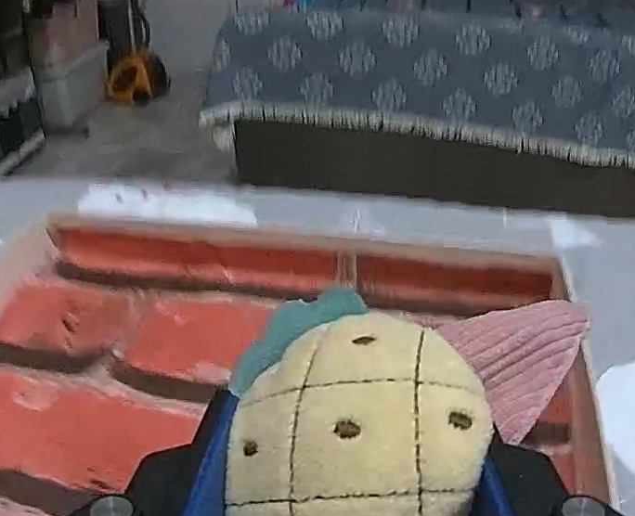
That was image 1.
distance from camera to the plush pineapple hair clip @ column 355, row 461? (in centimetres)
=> Around 10 cm.
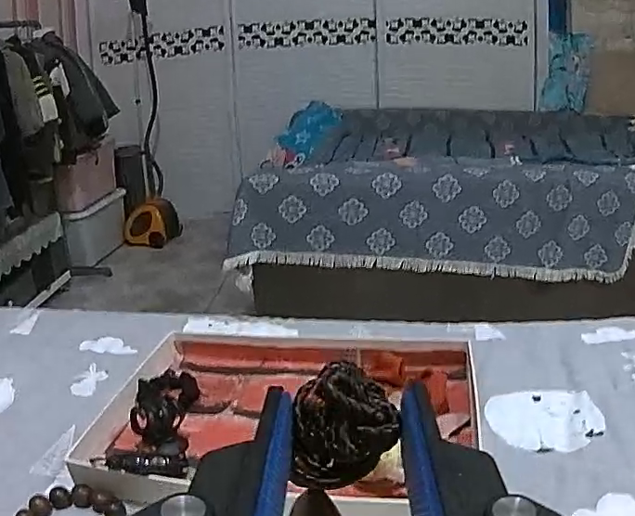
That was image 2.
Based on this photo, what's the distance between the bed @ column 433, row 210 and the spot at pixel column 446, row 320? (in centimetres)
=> My estimate is 36 cm.
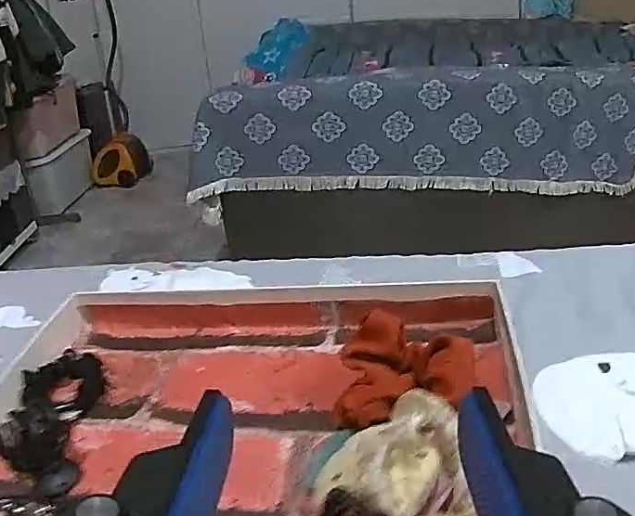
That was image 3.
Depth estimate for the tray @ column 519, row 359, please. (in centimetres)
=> About 31 cm from the camera.
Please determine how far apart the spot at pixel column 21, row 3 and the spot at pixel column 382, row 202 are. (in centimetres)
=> approx 192 cm
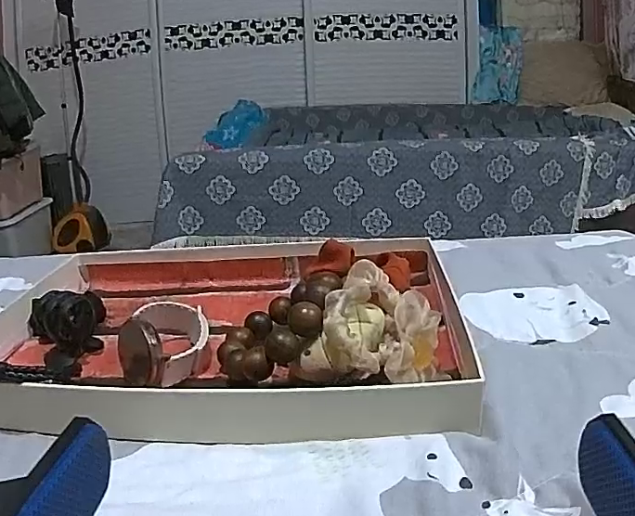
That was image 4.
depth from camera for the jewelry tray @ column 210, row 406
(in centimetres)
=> 28 cm.
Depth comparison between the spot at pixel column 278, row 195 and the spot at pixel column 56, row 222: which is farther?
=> The spot at pixel column 56, row 222, it's more distant.
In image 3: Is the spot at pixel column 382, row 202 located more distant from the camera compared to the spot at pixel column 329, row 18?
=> no
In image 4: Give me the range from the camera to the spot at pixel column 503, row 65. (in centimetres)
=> It's about 342 cm away.
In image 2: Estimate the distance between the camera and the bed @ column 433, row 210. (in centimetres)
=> The camera is 168 cm from the bed @ column 433, row 210.
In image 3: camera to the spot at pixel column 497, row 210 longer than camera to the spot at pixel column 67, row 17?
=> no
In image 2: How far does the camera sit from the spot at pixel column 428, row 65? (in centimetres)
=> It's roughly 343 cm from the lens.
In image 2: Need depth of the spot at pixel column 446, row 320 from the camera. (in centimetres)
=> 178 cm or so.
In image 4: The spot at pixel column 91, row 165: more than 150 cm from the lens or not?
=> yes
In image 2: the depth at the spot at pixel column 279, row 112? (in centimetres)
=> It's roughly 362 cm from the lens.
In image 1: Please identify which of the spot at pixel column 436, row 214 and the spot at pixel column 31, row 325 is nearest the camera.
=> That would be the spot at pixel column 31, row 325.
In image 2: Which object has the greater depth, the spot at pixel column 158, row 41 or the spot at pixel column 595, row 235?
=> The spot at pixel column 158, row 41, by depth.
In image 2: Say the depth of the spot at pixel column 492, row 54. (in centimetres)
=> 336 cm or so.
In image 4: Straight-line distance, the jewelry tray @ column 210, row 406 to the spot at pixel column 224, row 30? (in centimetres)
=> About 346 cm.
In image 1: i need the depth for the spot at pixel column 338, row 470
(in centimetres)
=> It's about 10 cm away.
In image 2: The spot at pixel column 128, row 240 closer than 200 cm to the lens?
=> no
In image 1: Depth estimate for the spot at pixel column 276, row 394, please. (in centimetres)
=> About 11 cm from the camera.
